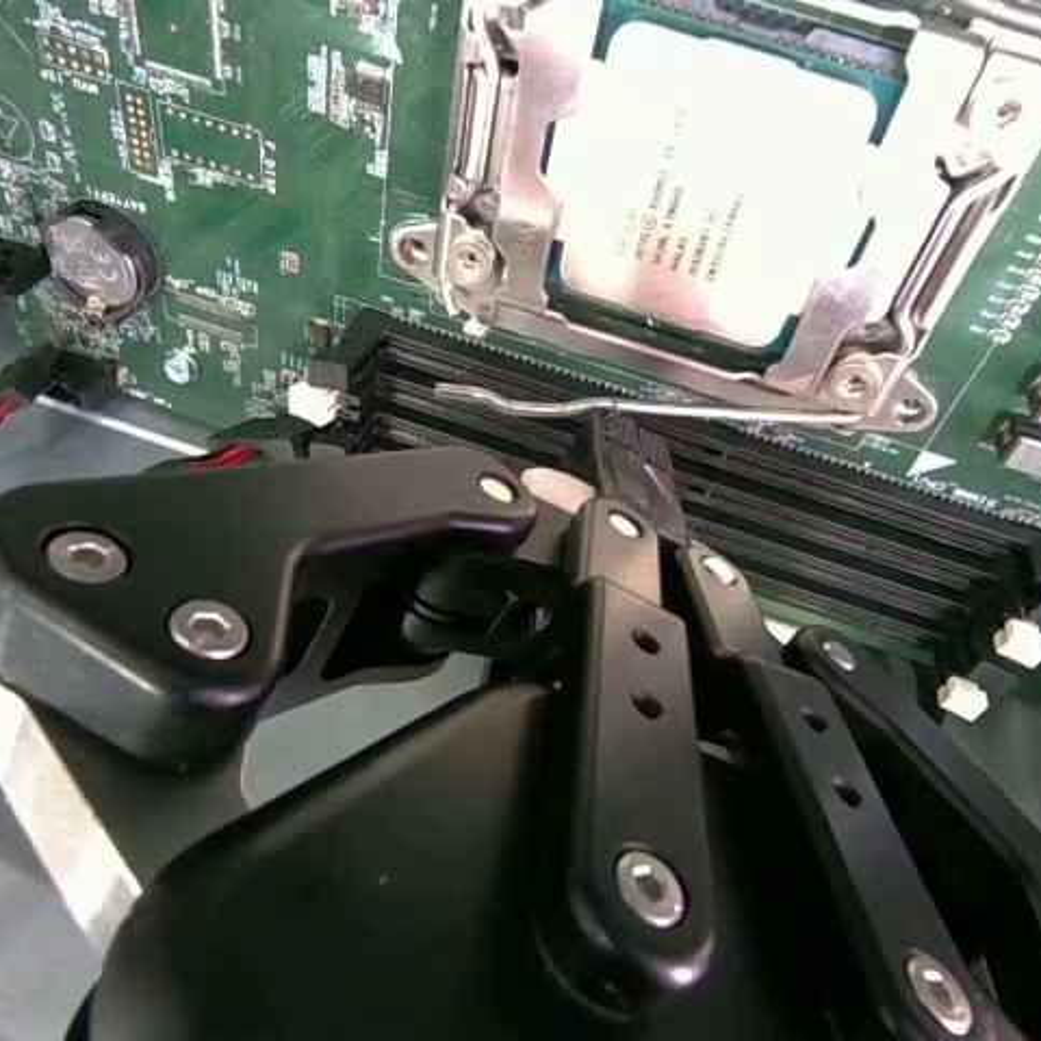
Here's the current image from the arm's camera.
Question: Would a 10 cm slot accommodate the cpu widthwise? Return a boolean.
Answer: true

Question: Compare the depth of the green board and the cover; which is closer to the camera?
Answer: the cover

